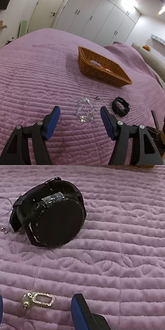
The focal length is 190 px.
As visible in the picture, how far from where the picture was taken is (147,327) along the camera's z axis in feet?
0.395

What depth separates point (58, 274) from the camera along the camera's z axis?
14.5cm

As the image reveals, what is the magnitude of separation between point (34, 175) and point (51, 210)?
0.393 feet

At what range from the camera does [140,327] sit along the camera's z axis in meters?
0.121

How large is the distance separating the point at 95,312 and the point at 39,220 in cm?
7.8

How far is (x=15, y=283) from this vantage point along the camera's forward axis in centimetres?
13.7

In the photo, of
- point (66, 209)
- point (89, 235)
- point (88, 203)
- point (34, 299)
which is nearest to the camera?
point (34, 299)

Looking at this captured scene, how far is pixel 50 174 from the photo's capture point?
23.9 cm

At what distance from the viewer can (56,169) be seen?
249mm

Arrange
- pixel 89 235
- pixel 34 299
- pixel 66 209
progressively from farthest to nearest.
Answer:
pixel 89 235
pixel 66 209
pixel 34 299

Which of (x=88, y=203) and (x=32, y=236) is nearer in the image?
(x=32, y=236)

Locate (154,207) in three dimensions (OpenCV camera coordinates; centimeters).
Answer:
(8.0, -4.3, 20.1)

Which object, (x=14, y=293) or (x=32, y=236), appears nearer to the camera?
(x=14, y=293)

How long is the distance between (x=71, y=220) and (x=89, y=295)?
6.2cm

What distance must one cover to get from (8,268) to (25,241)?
3.0cm

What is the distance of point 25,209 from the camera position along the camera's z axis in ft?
0.557

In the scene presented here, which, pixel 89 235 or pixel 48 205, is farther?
pixel 89 235

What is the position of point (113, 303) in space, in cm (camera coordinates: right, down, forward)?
(2.3, 3.8, 13.2)

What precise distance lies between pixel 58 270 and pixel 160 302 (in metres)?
0.082

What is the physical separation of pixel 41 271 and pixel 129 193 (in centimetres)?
13.5

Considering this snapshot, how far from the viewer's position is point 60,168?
0.249 m

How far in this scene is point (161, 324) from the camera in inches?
4.78

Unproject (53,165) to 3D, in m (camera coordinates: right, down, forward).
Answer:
(-0.037, -0.116, 0.255)
